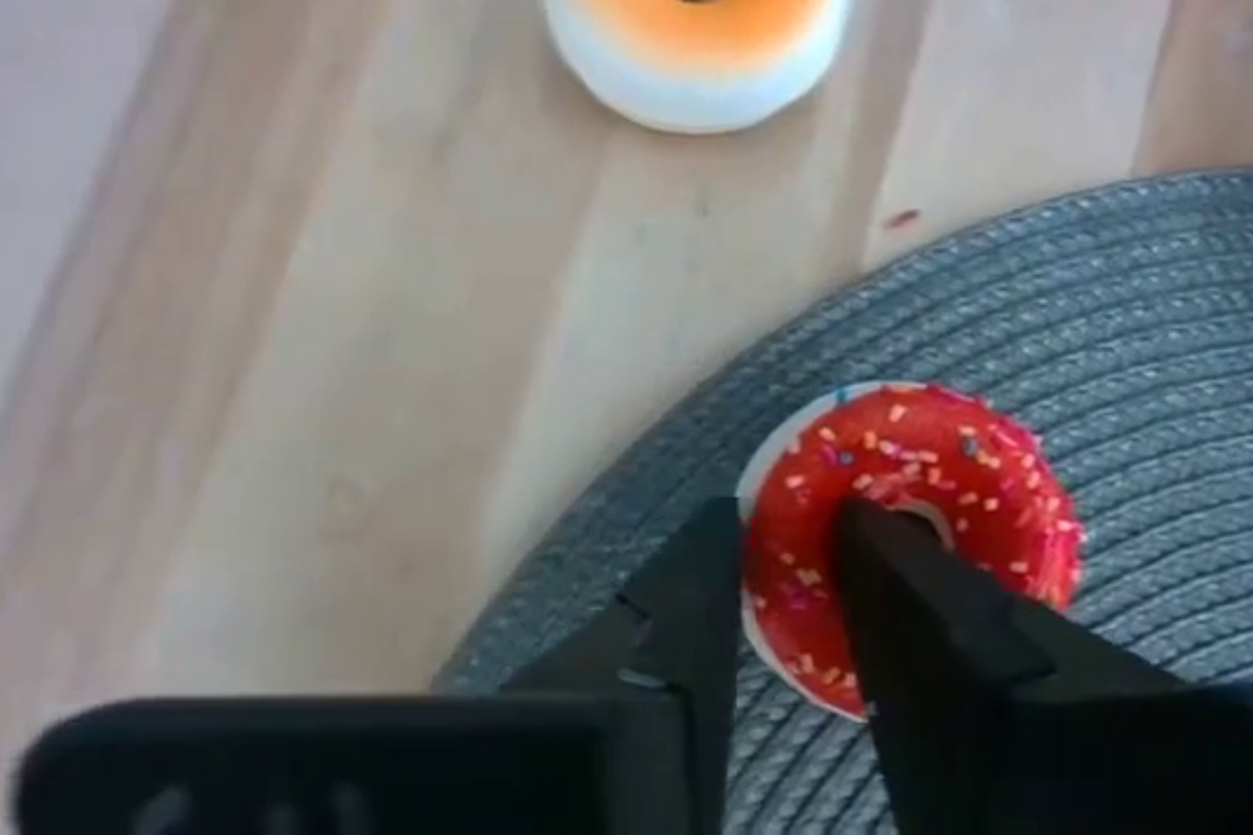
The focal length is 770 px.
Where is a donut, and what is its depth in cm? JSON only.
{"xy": [698, 59], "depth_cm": 11.2}
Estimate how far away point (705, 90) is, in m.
0.115
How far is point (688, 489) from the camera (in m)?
0.117
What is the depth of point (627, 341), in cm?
12.1
